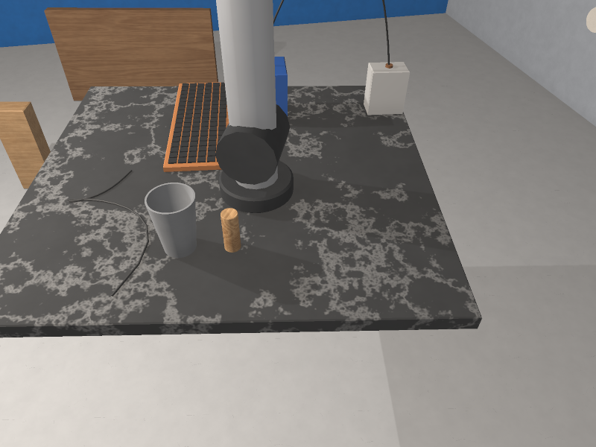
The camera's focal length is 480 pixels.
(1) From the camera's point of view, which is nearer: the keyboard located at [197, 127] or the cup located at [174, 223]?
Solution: The cup
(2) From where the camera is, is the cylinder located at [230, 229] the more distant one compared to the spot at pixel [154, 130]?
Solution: No
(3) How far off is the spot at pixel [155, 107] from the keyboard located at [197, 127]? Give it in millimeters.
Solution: Around 167 millimeters
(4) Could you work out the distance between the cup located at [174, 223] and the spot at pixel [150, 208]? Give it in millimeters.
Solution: Around 53 millimeters
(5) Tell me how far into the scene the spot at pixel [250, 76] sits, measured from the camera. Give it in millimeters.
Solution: Around 719 millimeters
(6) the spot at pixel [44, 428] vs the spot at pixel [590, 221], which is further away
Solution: The spot at pixel [590, 221]
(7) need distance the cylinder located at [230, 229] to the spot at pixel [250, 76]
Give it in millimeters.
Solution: Around 236 millimeters
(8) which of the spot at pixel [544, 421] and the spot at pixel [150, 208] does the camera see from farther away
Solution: The spot at pixel [544, 421]
